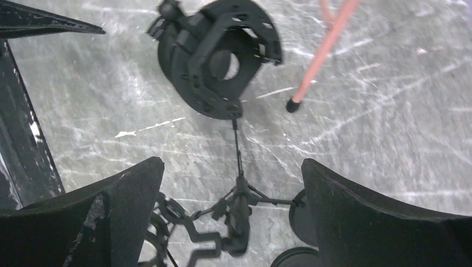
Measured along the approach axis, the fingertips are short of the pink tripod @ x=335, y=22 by 16 cm.
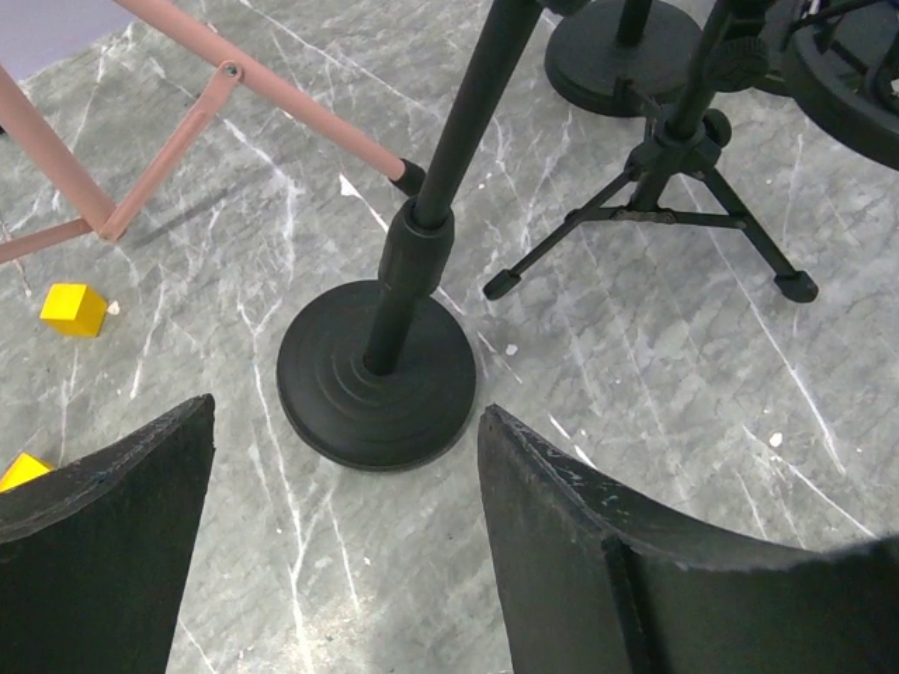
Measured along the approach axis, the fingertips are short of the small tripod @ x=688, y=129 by 18 cm.
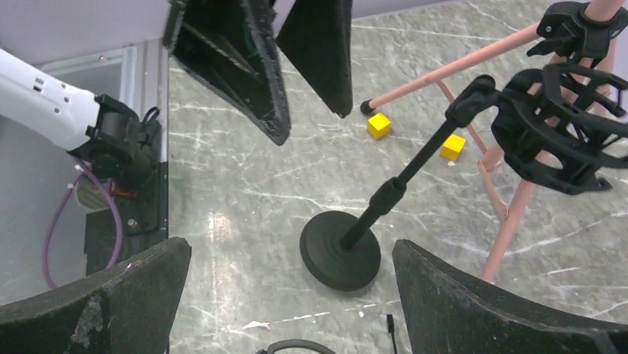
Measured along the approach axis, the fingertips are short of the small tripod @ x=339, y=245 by 17 cm.
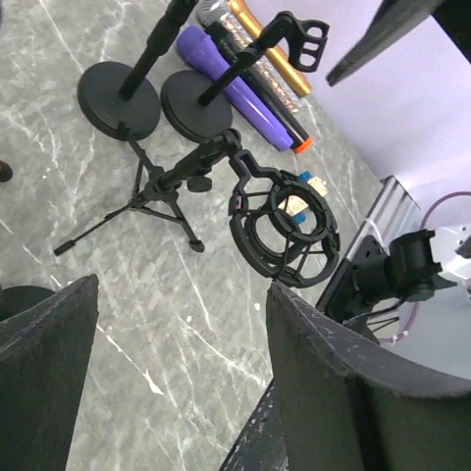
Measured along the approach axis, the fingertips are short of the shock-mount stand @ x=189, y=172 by 20 cm.
